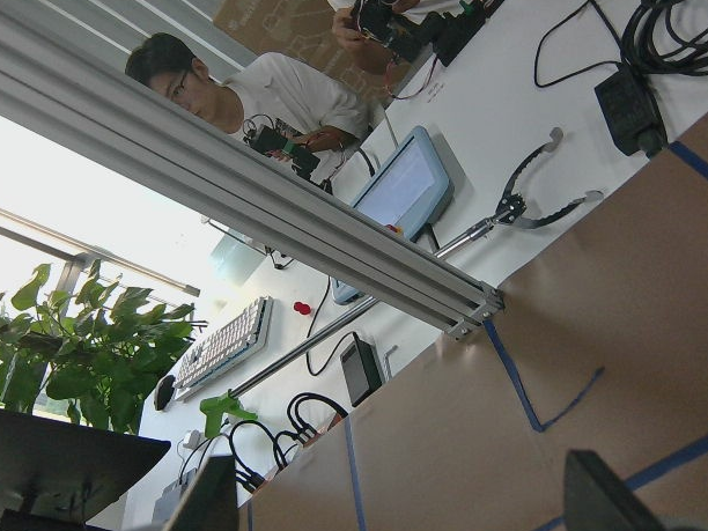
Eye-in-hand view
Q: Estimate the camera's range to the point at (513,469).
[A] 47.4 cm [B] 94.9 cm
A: A
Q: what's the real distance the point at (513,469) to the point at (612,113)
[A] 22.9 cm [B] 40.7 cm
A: B
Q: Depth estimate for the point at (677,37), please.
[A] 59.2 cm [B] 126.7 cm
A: A
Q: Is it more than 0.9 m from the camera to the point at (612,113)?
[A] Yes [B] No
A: B
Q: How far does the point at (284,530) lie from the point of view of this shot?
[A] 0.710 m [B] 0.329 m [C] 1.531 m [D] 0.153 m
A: A
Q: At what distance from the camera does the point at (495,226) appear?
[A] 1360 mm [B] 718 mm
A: B
